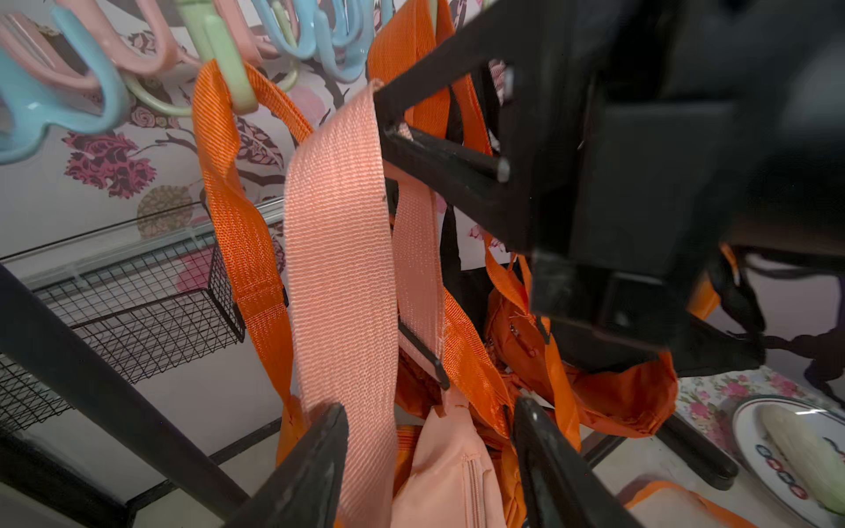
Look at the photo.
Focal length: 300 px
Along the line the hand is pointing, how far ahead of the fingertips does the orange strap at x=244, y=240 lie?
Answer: 7.2 cm
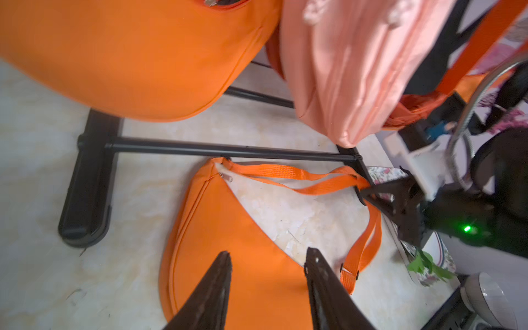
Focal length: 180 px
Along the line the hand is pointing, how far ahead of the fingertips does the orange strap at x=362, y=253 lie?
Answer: 19.4 cm
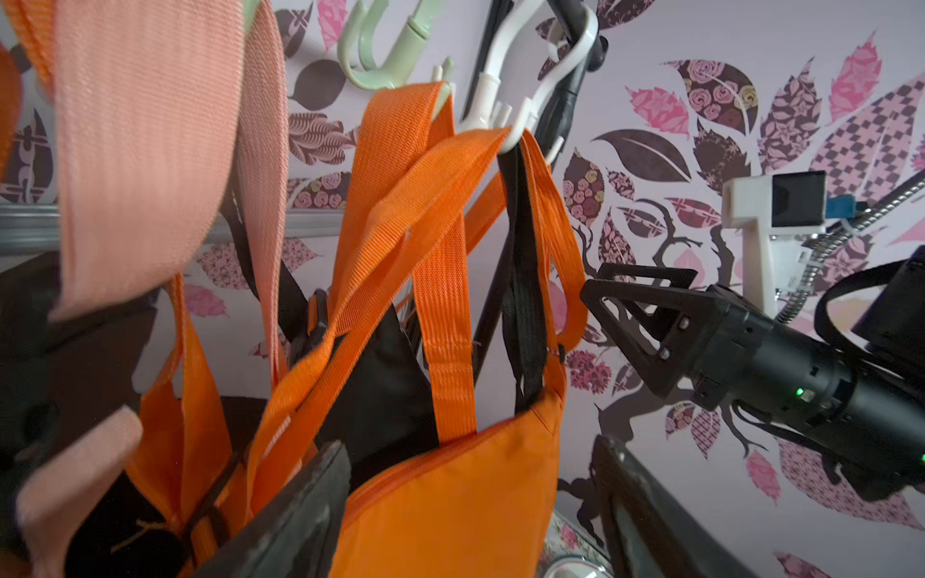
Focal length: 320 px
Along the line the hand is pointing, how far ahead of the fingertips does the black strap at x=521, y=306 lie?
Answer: 15.3 cm
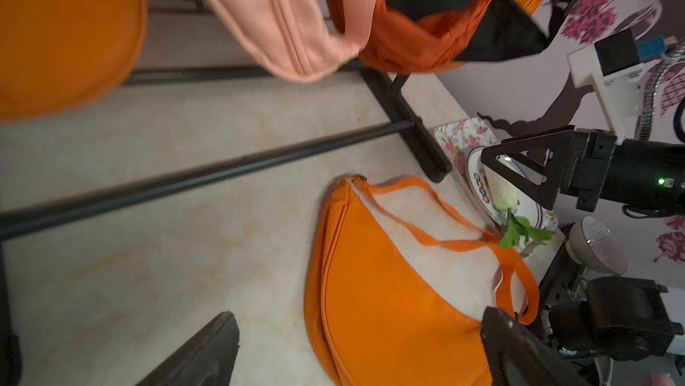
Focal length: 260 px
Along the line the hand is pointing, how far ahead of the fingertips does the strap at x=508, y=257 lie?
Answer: 28.2 cm
